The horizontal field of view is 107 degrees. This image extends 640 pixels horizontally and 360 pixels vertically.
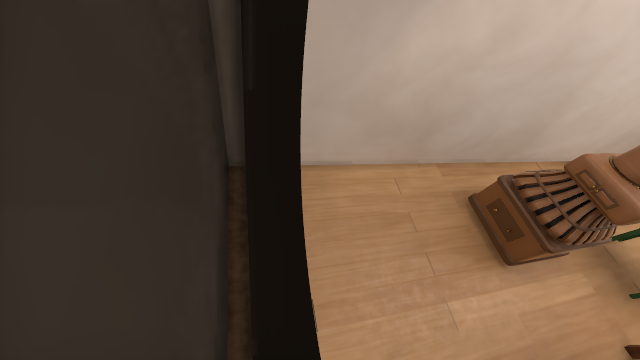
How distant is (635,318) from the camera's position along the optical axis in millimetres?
1593

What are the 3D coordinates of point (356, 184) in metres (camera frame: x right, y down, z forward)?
(0.253, 0.031, 1.668)

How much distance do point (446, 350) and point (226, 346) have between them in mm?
1063

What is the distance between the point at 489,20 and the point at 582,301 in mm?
1859

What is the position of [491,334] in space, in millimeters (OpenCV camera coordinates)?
(936, 844, 1312)

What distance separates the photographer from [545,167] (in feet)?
7.628

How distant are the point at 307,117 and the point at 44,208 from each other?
1.223 metres

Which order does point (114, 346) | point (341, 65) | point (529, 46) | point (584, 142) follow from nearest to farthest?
point (114, 346)
point (341, 65)
point (529, 46)
point (584, 142)

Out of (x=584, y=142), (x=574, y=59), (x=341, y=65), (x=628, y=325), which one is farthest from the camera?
(x=584, y=142)

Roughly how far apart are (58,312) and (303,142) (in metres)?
1.361

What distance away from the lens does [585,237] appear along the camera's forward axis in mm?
1297

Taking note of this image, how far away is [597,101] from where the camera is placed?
5.505ft

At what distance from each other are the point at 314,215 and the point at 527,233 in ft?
4.136

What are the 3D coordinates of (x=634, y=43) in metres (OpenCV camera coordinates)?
(1.685, -0.731, 1.287)

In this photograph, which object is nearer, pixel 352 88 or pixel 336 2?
pixel 336 2

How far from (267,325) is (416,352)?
1458 millimetres

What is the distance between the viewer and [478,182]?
6.485ft

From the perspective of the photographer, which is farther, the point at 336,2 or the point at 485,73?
the point at 485,73

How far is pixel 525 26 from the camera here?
42.41 inches

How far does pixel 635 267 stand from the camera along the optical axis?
185.7cm

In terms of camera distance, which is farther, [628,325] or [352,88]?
[628,325]

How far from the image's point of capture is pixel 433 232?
5.236ft

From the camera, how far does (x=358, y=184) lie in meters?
1.672
